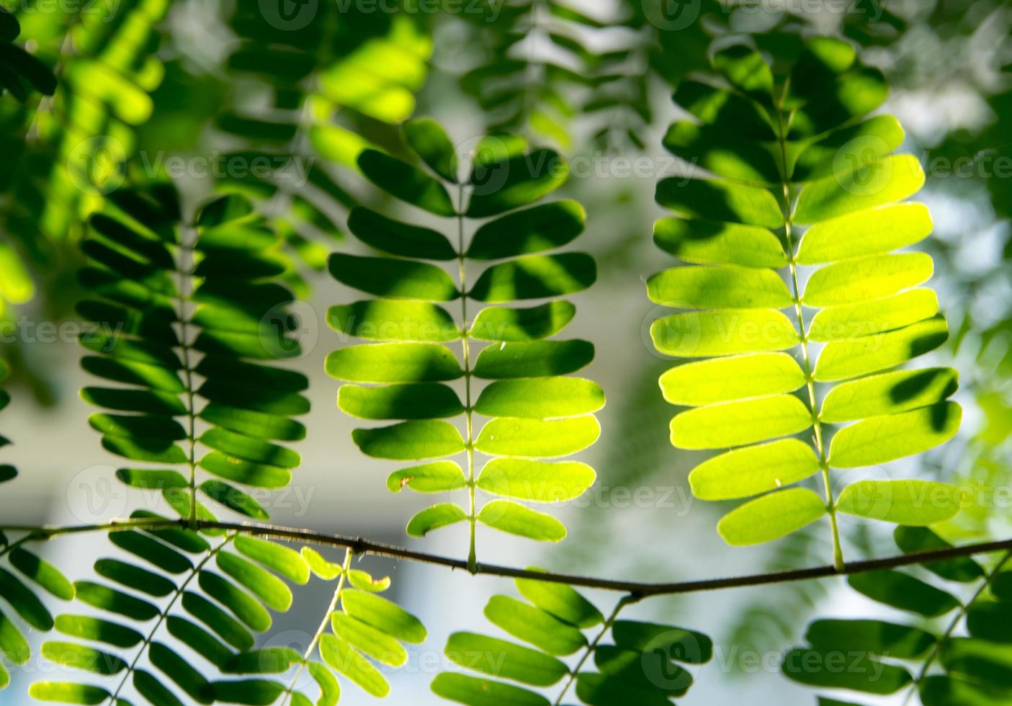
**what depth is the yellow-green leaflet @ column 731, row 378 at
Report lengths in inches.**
I'd say 4.7 inches.

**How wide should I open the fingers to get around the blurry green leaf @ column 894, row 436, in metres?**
It measures about 0.005 metres.

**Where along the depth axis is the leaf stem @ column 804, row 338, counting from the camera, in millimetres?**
The leaf stem @ column 804, row 338 sits about 119 millimetres away.

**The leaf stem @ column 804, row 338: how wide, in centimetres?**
About 0.1 centimetres, judging by the image.

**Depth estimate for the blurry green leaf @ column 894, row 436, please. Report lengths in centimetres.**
The blurry green leaf @ column 894, row 436 sits about 11.7 centimetres away.

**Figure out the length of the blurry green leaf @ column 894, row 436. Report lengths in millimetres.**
Looks like 15 millimetres.

